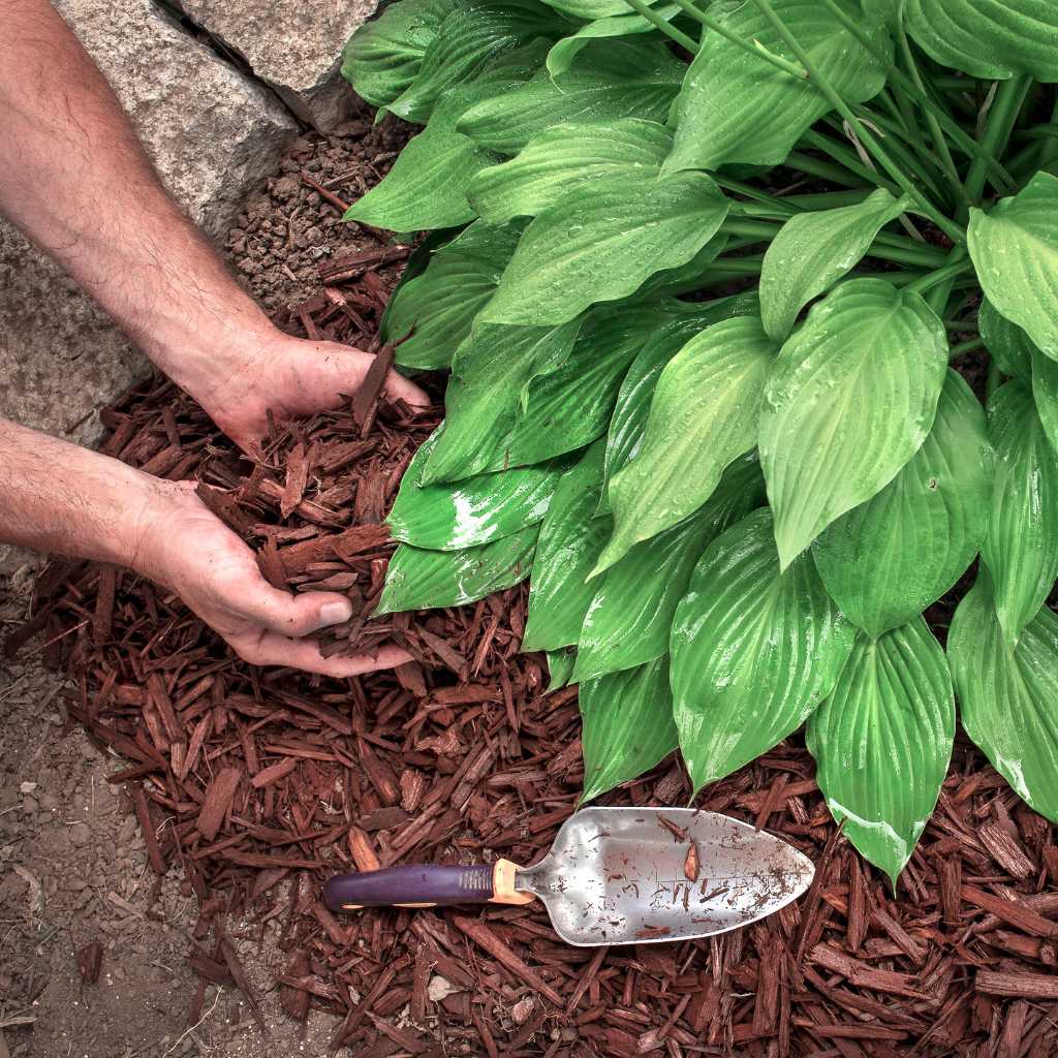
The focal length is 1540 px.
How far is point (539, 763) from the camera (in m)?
1.023
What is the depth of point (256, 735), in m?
1.048
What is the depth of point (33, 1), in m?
1.072
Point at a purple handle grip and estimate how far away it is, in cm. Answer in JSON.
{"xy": [408, 887], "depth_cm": 96.1}
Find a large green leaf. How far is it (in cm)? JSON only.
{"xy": [848, 404], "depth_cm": 81.7}
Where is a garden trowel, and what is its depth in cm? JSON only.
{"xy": [612, 876], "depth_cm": 97.3}
